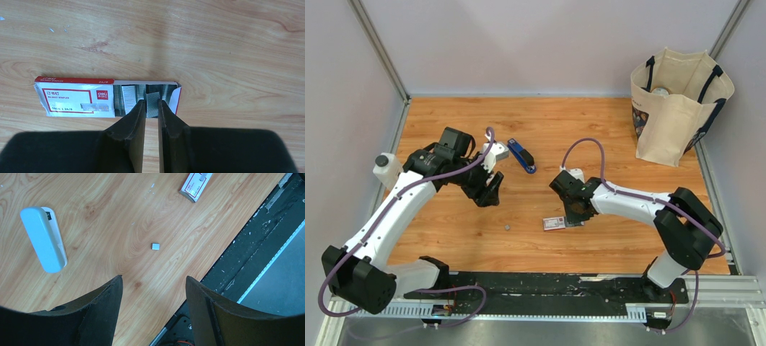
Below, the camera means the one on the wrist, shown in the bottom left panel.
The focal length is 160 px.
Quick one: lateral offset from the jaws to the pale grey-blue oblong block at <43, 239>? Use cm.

Left: 16.6 centimetres.

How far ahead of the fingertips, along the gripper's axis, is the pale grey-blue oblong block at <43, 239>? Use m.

About 0.089 metres.

